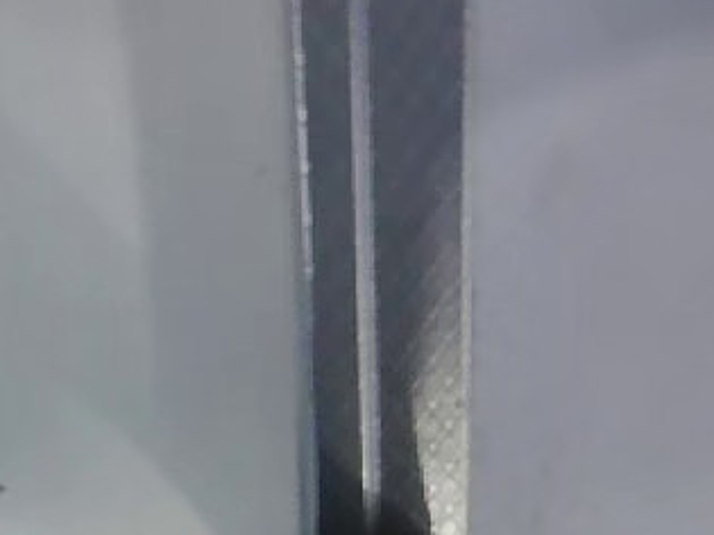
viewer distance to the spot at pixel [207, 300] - 12.7 cm
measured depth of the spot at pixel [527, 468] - 13.6 cm
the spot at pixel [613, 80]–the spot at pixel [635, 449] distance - 4.5 cm
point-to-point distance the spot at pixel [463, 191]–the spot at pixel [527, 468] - 3.6 cm
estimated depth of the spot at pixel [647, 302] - 13.1 cm
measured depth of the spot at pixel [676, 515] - 14.0 cm
